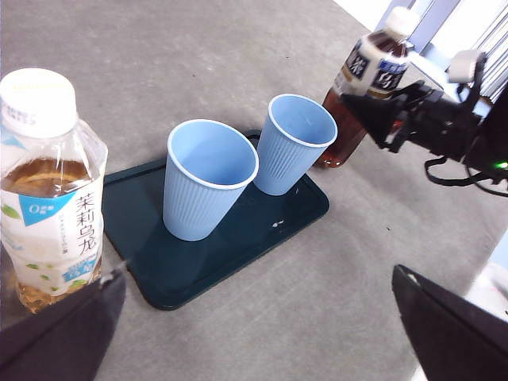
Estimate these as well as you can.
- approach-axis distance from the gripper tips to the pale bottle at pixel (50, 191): 6.3 cm.
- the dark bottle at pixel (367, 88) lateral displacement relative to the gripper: Right 12.3 cm.
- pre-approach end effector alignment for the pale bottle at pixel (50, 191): Left 10.5 cm / up 0.8 cm.
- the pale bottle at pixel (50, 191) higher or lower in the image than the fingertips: Higher.
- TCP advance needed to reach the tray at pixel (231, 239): 24.6 cm.
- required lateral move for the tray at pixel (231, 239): Left.
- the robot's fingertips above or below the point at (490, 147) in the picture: Below.
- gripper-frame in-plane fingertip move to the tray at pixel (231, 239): Left 3.2 cm / down 11.6 cm.
